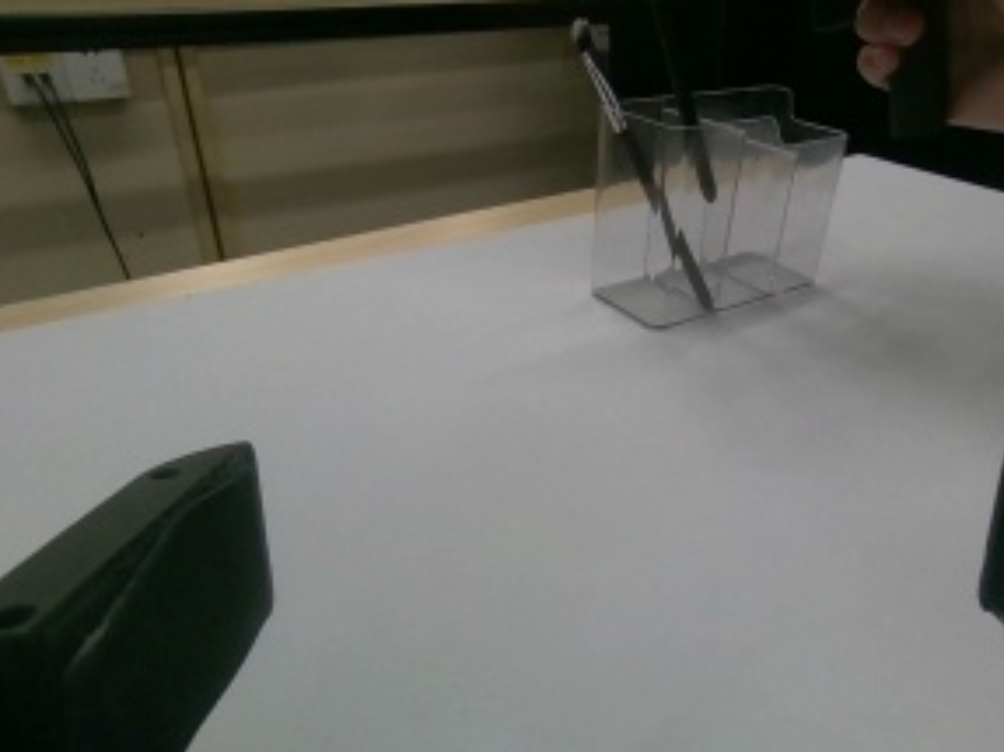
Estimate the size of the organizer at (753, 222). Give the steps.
Real span ≈ 12.0 cm
Opposite edges: (718, 92), (718, 309)
Span in the image = 309 − 92 = 217 px
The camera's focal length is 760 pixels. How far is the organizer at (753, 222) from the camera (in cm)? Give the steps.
Depth = focal length × real span / span in the image = 760 × 12.0 / 217 = 42.0 cm
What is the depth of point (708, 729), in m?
0.196
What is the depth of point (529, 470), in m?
0.288
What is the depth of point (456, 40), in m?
1.544
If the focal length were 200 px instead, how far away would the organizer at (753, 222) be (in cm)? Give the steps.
Depth = focal length × real span / span in the image = 200 × 12.0 / 217 = 11.1 cm
